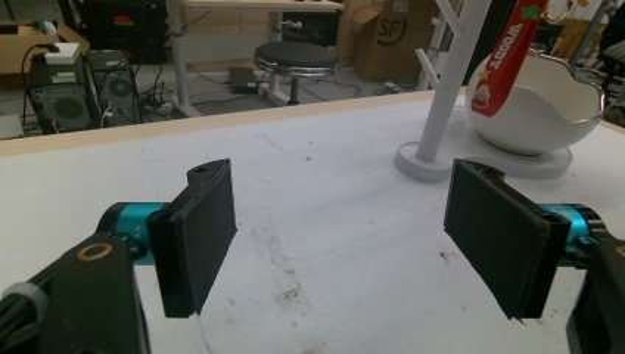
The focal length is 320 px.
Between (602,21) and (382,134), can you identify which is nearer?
(382,134)

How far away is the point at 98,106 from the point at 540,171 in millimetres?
1526

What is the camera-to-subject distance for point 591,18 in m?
3.23

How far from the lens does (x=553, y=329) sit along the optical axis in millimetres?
197

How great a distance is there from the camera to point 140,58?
2.39 metres

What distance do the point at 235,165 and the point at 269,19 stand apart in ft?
6.58

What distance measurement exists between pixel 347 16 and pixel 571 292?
113.47 inches

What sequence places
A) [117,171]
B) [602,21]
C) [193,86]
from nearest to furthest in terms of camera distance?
[117,171] < [193,86] < [602,21]

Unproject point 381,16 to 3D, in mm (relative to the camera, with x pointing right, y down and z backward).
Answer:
(525, -1234, -2455)

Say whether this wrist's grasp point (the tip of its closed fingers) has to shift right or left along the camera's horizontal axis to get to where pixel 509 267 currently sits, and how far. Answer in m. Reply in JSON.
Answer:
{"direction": "right", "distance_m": 0.037}

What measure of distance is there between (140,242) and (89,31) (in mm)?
2818

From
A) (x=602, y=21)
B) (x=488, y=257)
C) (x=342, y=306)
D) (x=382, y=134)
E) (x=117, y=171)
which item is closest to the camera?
(x=488, y=257)

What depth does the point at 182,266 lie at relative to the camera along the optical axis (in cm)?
6.8

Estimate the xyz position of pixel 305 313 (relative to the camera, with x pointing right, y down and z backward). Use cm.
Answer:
(-0.4, 8.0, -18.8)

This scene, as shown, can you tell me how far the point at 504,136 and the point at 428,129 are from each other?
10.1 cm

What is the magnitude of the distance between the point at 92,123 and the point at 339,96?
5.080 ft

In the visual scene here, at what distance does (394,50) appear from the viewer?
2.64 meters

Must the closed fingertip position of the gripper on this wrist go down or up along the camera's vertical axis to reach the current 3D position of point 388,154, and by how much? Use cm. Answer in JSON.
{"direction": "up", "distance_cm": 3.3}

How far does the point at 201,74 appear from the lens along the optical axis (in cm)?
233.2

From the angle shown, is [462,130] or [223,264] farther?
[462,130]

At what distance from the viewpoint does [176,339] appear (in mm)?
167

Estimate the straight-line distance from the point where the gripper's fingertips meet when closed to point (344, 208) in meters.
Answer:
0.16

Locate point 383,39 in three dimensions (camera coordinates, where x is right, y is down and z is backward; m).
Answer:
(0.571, -1.108, -2.561)

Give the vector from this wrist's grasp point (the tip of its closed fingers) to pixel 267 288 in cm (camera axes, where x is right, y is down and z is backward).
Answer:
(-3.8, 6.2, -8.6)

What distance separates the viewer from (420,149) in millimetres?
329

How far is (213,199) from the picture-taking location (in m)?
0.08

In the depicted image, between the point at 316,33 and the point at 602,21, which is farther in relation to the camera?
the point at 602,21
